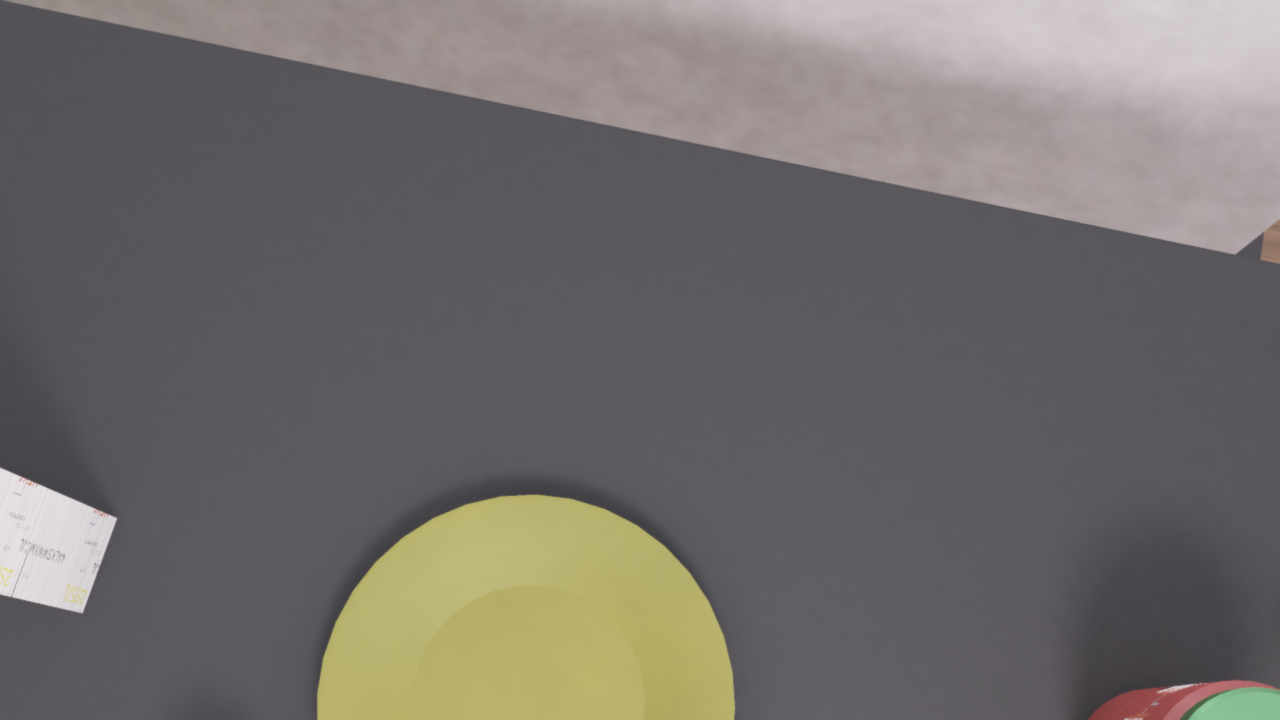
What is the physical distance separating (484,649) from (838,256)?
0.276 metres

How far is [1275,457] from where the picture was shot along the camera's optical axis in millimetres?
792

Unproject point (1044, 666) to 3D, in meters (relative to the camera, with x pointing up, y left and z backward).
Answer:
(-0.153, -0.202, -0.766)

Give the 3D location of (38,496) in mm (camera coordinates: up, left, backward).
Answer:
(-60, 267, -680)

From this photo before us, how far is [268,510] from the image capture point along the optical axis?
78.2 cm

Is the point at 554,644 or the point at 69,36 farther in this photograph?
the point at 69,36

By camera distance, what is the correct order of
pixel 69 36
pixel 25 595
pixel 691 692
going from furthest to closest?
1. pixel 69 36
2. pixel 691 692
3. pixel 25 595

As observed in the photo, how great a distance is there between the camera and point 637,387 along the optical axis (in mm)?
799

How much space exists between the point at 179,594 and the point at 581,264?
266 millimetres

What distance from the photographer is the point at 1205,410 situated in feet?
2.618

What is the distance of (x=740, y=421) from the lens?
2.608 ft

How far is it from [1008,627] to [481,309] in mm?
315

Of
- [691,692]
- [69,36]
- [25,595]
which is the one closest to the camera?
[25,595]

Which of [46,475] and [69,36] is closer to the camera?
[46,475]

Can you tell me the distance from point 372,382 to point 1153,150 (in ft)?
2.328

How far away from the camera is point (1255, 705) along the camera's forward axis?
0.627 meters

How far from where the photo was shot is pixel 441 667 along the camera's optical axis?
2.493 feet

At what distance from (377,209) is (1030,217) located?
350 millimetres

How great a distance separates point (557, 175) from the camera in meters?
0.827

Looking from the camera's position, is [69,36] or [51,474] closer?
[51,474]

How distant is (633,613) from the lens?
76.3 cm

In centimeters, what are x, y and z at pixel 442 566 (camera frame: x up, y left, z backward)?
(-10.3, 9.8, -76.4)

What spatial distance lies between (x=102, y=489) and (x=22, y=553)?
0.107 m
